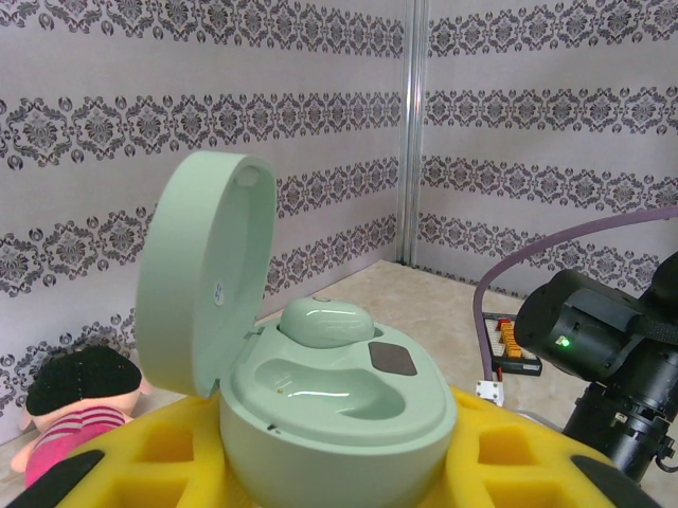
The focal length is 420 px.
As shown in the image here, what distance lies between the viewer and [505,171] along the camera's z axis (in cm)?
82.6

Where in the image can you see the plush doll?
[74,407]

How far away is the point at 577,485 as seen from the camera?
61 mm

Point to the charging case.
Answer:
[339, 413]

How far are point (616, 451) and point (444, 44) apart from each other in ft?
2.56

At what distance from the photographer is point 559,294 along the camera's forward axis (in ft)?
1.02

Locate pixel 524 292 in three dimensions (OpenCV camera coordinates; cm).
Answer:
(40.4, 7.4, 86.9)

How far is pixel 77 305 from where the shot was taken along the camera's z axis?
1.663 feet

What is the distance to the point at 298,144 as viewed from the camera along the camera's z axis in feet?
2.35

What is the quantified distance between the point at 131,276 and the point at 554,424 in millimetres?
560

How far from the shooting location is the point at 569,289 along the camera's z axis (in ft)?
1.00

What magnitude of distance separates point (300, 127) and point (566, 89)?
465 mm

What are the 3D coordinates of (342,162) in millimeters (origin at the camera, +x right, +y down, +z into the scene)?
(21, -184, 809)

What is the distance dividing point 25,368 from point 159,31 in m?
0.43

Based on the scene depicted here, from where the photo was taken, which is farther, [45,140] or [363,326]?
[45,140]

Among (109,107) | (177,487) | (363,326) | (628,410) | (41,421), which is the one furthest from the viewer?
(109,107)

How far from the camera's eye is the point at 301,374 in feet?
0.27

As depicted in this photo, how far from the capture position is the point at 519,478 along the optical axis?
0.06 meters
